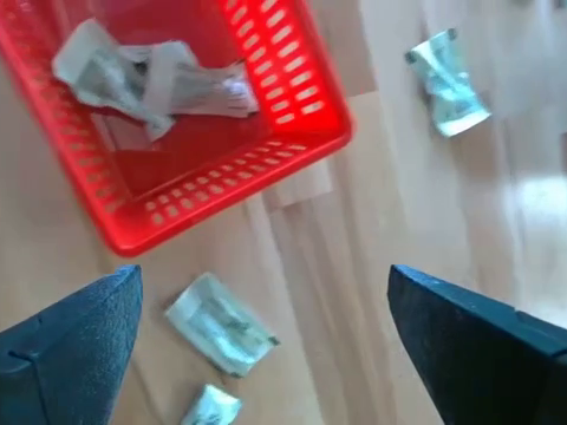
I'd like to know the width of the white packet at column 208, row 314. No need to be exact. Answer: 0.03m
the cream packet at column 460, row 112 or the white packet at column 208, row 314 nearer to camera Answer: The white packet
